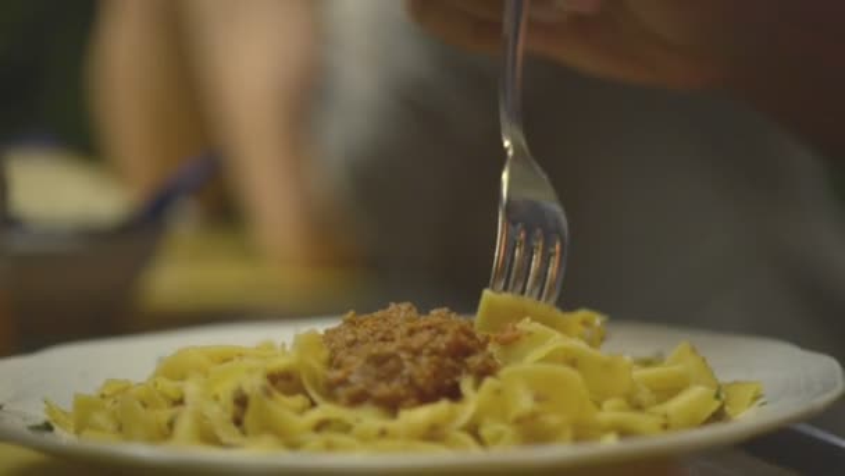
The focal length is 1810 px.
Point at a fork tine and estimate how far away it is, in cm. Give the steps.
Position in the image: (502, 256)
Edge pixels: (498, 291), (501, 216)
Size in the image = sqrt((501 - 498)^2 + (291 - 216)^2) = 75 px
True size ≈ 2.8 cm
Depth = focal length * true size / size in the image = 1810 * 2.8 / 75 = 67.6 cm
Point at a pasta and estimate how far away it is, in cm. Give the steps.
Position in the image: (474, 419)
Edge pixels: (46, 408), (758, 386)
Size in the image = sqrt((758 - 46)^2 + (408 - 386)^2) = 712 px
True size ≈ 22.7 cm
Depth = focal length * true size / size in the image = 1810 * 22.7 / 712 = 57.7 cm
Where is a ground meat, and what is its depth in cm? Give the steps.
Position in the image: (403, 357)
Edge pixels: (330, 362), (488, 351)
Size in the image = sqrt((488 - 330)^2 + (362 - 351)^2) = 158 px
True size ≈ 5.1 cm
Depth = focal length * true size / size in the image = 1810 * 5.1 / 158 = 58.4 cm
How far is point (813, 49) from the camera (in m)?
0.871
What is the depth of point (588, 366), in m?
0.593
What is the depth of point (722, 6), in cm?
81.1
